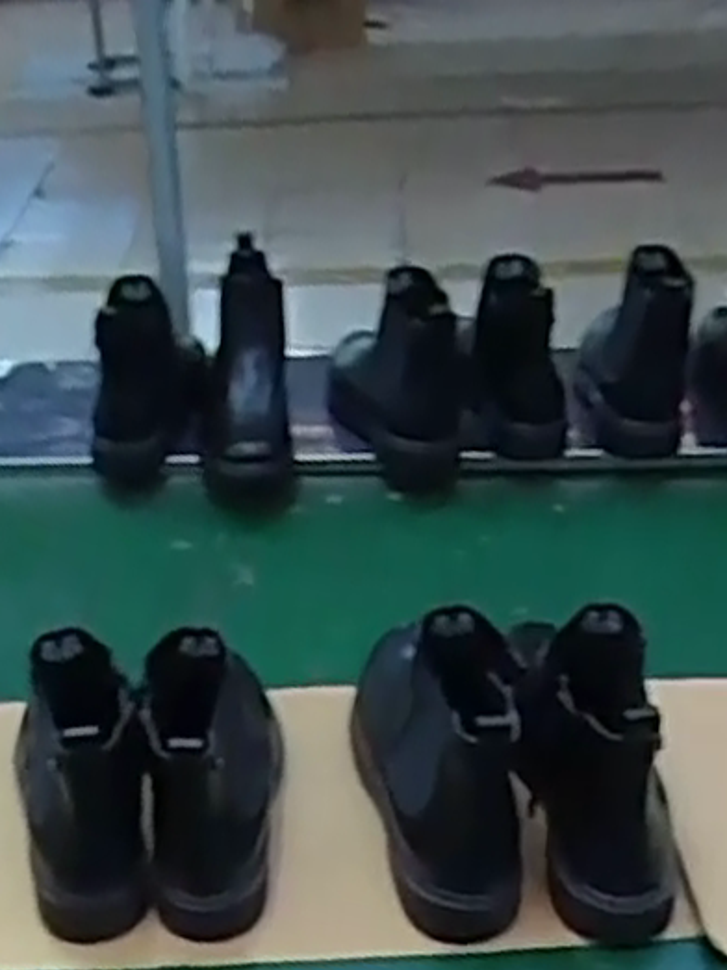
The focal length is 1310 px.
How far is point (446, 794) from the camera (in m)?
0.80
